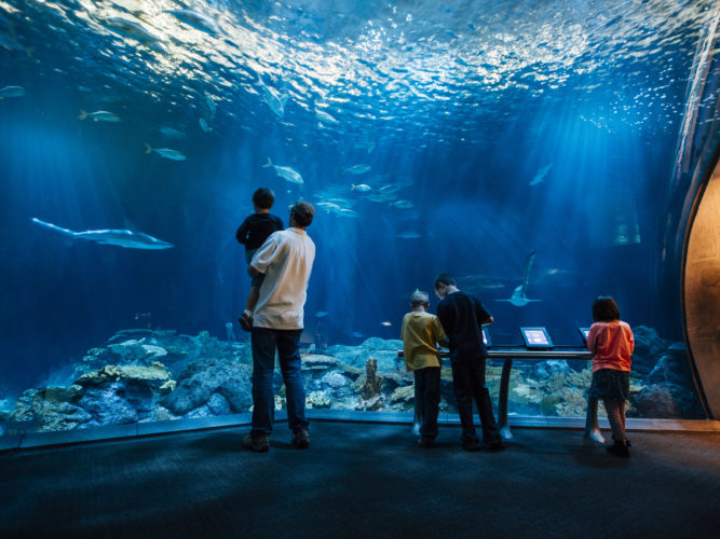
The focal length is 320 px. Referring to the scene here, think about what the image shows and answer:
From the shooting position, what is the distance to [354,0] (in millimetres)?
7450

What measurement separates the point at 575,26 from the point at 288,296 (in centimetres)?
1022

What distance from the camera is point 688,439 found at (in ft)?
10.3

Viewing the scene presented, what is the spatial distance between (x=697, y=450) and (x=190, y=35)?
40.8ft

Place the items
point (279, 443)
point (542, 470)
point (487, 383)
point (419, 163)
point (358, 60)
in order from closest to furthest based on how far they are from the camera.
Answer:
point (542, 470) < point (279, 443) < point (487, 383) < point (358, 60) < point (419, 163)

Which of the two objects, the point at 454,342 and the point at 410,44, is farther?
the point at 410,44

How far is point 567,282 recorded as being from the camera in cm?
2076

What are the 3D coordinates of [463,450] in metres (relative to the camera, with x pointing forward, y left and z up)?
(2.76, -0.88, -1.54)

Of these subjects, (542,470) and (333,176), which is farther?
(333,176)

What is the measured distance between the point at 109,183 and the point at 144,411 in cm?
2003

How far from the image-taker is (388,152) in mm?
17696

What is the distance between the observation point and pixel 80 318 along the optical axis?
1996 cm

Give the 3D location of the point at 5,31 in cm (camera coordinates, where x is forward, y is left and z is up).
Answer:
(915, 992, 667)

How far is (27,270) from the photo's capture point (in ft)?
55.7

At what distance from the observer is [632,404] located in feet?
22.5

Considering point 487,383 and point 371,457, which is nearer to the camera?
point 371,457

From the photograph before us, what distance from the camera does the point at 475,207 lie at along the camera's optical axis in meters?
23.3

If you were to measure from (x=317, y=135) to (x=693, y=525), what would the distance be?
16.6 meters

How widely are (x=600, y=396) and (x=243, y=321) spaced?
322 centimetres

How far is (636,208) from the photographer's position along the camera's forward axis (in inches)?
791

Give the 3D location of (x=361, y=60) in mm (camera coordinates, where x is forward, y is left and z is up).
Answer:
(9750, -34, 6271)

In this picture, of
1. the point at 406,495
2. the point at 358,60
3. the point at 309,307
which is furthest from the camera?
the point at 309,307

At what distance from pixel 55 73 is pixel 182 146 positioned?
18.3 ft
